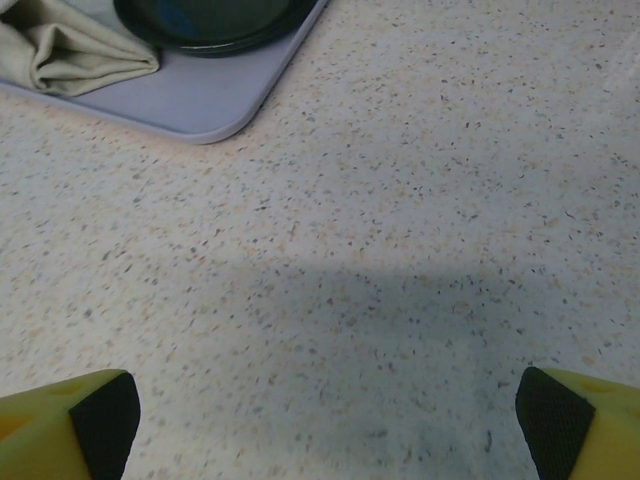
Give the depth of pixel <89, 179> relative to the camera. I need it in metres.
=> The camera is 0.232 m from pixel <89, 179>.
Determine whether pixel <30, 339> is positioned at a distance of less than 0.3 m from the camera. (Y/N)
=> Y
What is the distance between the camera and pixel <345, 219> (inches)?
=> Maybe 8.1 in.
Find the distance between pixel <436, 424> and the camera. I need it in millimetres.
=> 158 mm.
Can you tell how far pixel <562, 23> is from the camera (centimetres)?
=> Depth: 27.0 cm.
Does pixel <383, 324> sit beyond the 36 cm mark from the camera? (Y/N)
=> N
